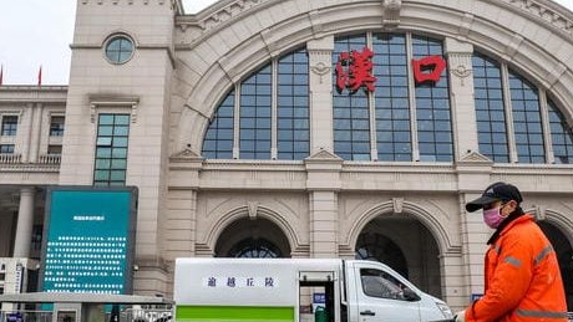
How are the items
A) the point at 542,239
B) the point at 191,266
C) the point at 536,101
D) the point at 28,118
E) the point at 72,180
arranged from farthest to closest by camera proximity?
the point at 28,118 > the point at 536,101 > the point at 72,180 > the point at 191,266 > the point at 542,239

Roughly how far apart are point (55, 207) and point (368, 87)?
18.0 meters

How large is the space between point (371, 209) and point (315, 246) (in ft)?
12.8

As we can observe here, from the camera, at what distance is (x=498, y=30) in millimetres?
33831

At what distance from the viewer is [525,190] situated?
30945 mm

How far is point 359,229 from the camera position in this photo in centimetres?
3079

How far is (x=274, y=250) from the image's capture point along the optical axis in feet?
121

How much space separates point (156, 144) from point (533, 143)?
2161 cm

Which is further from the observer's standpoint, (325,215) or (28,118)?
(28,118)

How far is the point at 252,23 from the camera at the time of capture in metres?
33.5

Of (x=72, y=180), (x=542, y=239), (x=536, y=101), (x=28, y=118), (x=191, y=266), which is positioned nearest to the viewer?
(x=542, y=239)

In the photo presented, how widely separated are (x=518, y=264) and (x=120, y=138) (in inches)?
1092

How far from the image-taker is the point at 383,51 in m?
34.5

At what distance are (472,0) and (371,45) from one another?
6655mm

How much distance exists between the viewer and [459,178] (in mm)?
30883

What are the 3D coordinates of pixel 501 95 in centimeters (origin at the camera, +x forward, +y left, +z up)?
(3396, -1301, 397)

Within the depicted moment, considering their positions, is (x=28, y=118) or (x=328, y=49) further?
(x=28, y=118)

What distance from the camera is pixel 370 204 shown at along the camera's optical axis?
1227 inches

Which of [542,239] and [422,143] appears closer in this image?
[542,239]

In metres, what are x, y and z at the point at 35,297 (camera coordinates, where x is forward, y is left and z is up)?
(4.43, 1.93, -1.06)

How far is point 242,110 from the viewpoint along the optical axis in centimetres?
3327

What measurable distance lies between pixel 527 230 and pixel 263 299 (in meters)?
8.32

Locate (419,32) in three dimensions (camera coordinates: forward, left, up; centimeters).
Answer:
(3449, -811, 780)
